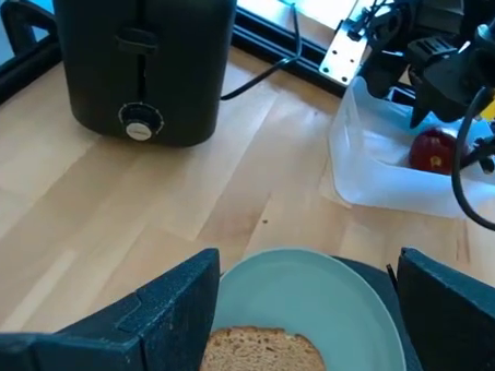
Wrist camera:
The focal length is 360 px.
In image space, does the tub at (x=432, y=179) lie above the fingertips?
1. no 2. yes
2

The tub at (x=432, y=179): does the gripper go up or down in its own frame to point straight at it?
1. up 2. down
2

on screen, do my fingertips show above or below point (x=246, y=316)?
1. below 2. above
2

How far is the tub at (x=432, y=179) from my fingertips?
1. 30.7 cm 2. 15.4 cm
1

